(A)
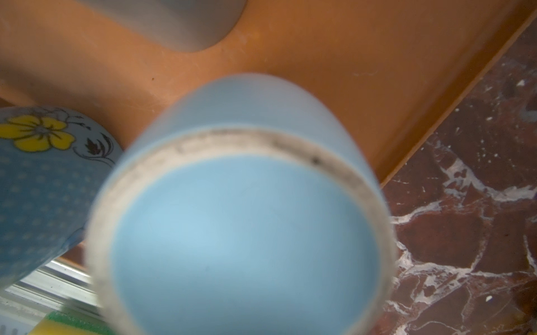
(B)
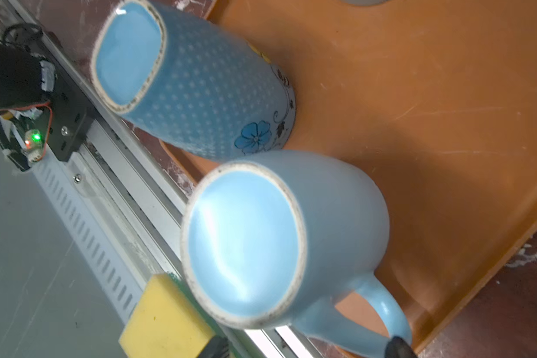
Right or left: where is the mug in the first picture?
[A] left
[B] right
[A]
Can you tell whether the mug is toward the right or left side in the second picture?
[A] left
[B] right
[A]
